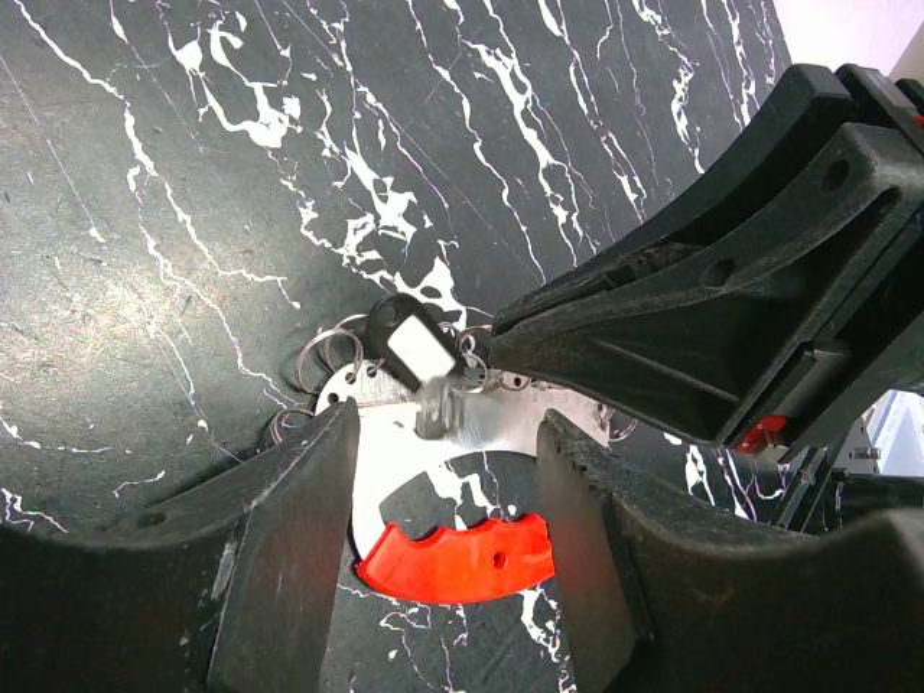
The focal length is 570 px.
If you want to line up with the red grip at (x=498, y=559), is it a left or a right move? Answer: right
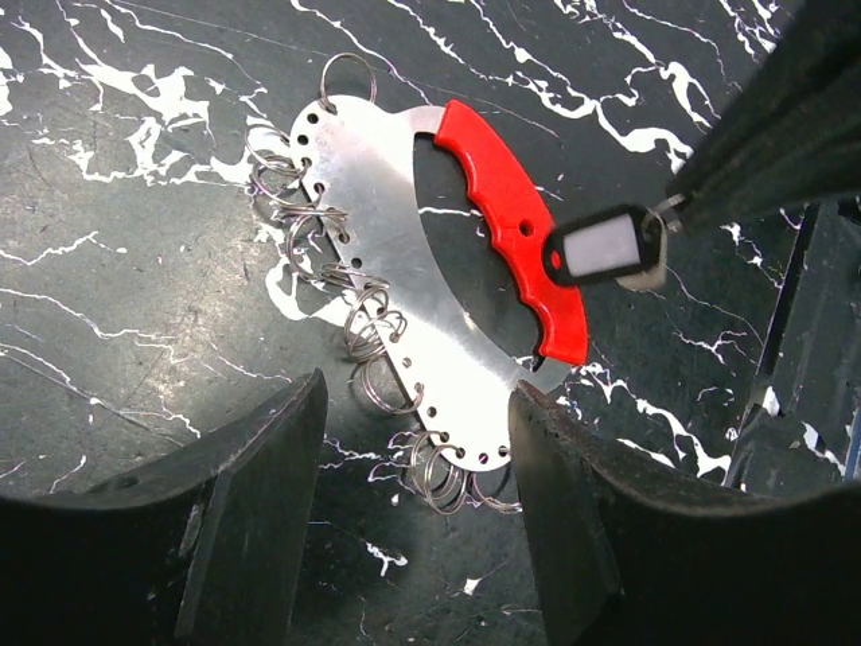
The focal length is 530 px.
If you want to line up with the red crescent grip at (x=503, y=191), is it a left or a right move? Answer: right
